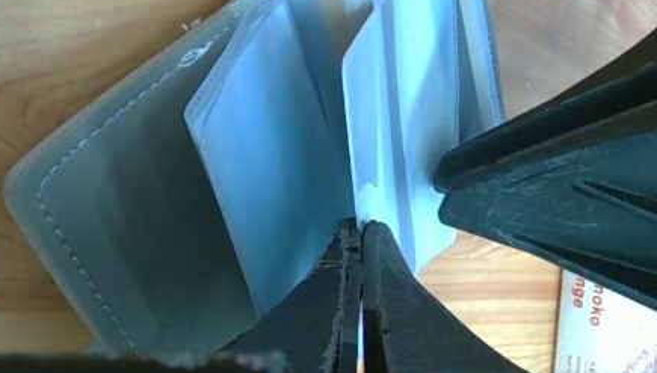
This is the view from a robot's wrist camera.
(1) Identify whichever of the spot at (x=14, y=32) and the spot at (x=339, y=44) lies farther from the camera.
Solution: spot at (x=339, y=44)
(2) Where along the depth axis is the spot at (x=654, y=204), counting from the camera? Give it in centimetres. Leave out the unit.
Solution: 16.5
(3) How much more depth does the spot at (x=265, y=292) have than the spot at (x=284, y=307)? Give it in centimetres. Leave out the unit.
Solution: 3.8
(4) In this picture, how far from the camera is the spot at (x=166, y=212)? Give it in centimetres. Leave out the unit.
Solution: 13.5
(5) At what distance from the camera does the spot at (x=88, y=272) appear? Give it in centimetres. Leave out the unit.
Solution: 12.6
